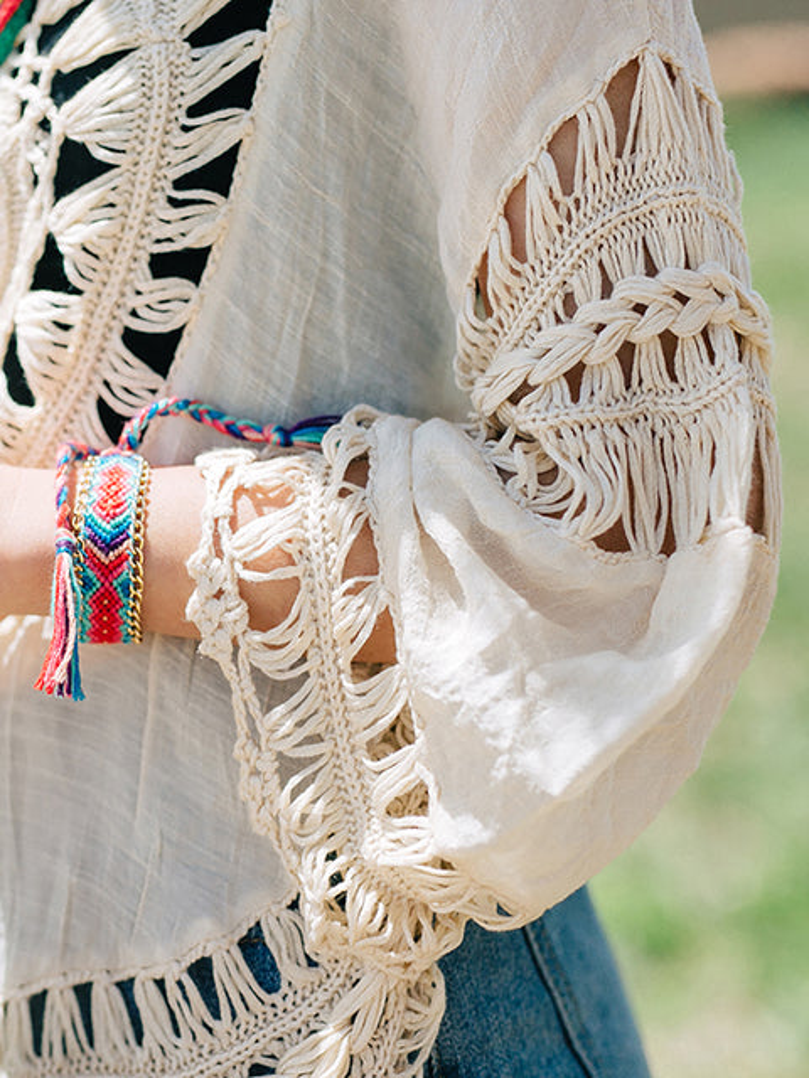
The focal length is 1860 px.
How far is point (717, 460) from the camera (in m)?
0.583
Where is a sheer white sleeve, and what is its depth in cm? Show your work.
Location: (521, 553)
Endpoints: (339, 950), (717, 108)
Size in the image = sqrt((717 - 339)**2 + (950 - 108)**2) = 923 px
True size ~ 29.4 cm
Distance = focal length * true size / size in the image = 1860 * 29.4 / 923 = 59.2 cm
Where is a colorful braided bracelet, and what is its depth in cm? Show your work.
Location: (120, 533)
Endpoints: (36, 684), (208, 408)
Size in the image = sqrt((208 - 36)**2 + (684 - 408)**2) = 325 px
True size ~ 11.0 cm
Distance = focal length * true size / size in the image = 1860 * 11.0 / 325 = 63.0 cm
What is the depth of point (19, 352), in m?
0.677
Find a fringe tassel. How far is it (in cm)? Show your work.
Location: (64, 625)
Endpoints: (61, 694), (66, 529)
Size in the image = sqrt((66 - 61)**2 + (694 - 529)**2) = 165 px
True size ~ 5.5 cm
Distance = focal length * true size / size in the image = 1860 * 5.5 / 165 = 62.0 cm
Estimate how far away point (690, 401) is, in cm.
58.6
